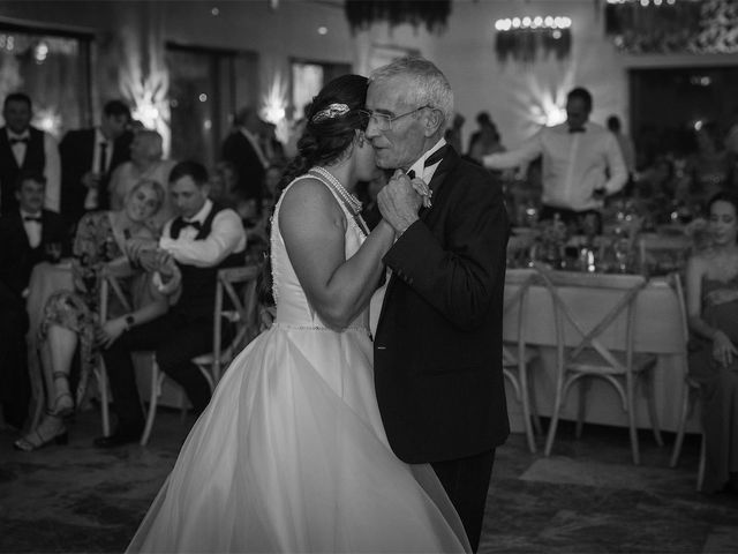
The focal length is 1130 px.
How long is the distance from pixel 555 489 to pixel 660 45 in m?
13.1

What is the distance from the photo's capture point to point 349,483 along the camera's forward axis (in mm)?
2381

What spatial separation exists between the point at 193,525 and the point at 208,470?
0.40 feet

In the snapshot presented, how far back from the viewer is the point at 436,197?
233 centimetres

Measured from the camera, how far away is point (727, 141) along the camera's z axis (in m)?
9.90

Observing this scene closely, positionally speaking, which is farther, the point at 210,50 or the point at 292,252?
the point at 210,50

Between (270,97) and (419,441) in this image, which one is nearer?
(419,441)

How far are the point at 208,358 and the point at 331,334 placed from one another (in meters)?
2.71

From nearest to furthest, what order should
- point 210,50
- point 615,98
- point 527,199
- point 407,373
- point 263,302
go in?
point 407,373 → point 263,302 → point 527,199 → point 210,50 → point 615,98

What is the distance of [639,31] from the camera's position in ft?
50.6

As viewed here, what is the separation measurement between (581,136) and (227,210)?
329 centimetres

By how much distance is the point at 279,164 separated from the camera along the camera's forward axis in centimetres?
789

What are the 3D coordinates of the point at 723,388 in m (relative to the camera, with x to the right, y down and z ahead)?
(1.38, 0.43, 4.39)

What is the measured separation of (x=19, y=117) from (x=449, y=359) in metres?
5.85

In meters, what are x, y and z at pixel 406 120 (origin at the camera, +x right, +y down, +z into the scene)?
(0.08, -0.31, 2.28)

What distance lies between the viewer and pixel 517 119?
1820 centimetres

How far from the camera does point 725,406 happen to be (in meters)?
4.37

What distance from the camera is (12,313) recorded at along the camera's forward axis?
17.8 ft

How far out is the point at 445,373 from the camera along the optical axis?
7.70ft

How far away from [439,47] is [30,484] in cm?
1497

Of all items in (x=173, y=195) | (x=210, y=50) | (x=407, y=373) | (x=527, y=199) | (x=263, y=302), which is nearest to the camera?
(x=407, y=373)

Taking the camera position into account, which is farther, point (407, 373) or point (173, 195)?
point (173, 195)

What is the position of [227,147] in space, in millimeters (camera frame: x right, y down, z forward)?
(-1294, -1188, 10352)
